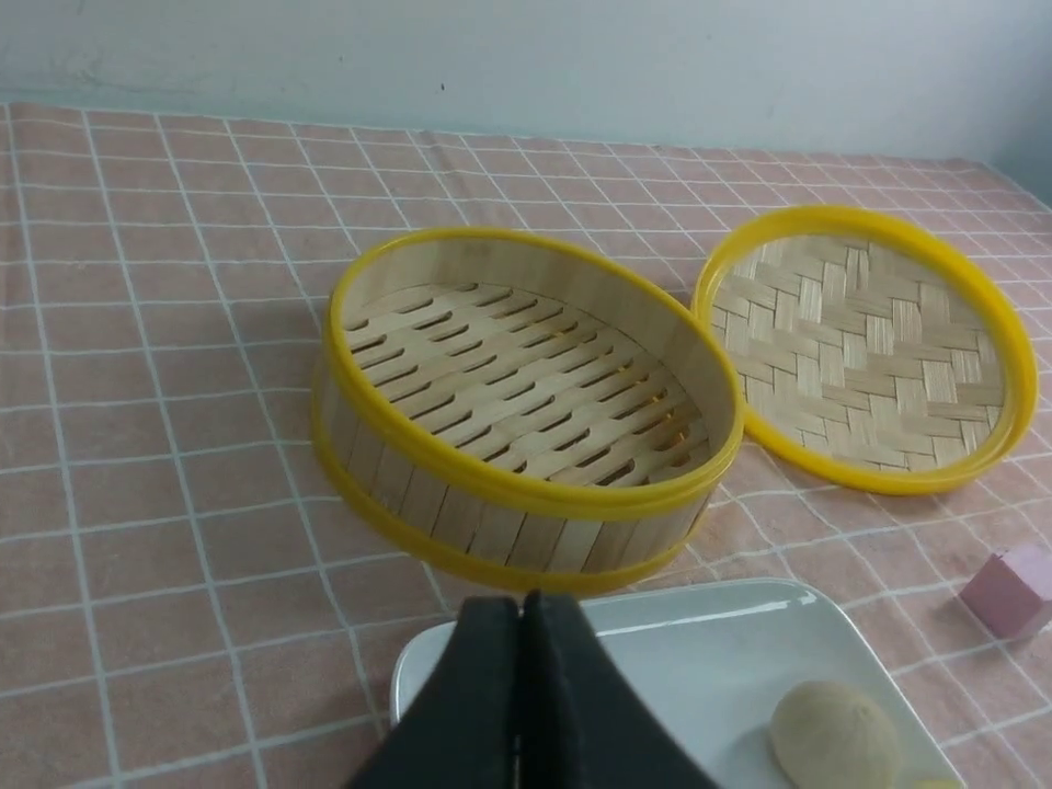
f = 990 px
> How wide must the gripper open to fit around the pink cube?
48 mm
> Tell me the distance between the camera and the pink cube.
516 mm
